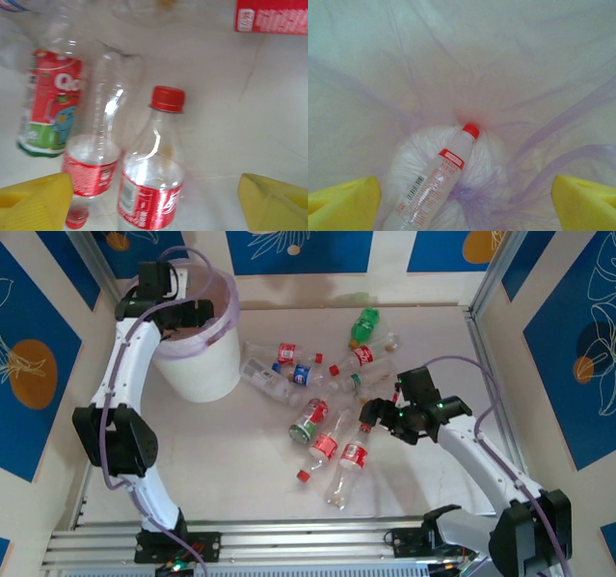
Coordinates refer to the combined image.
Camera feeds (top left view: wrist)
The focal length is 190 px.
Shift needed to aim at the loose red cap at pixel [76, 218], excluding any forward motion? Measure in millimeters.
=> 105 millimetres to the left and 162 millimetres down
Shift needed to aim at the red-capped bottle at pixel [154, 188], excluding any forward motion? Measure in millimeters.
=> 1 millimetre to the left and 56 millimetres down
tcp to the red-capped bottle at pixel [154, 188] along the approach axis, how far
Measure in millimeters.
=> approximately 47 millimetres
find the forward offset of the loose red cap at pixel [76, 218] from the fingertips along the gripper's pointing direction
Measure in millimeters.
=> approximately 92 millimetres
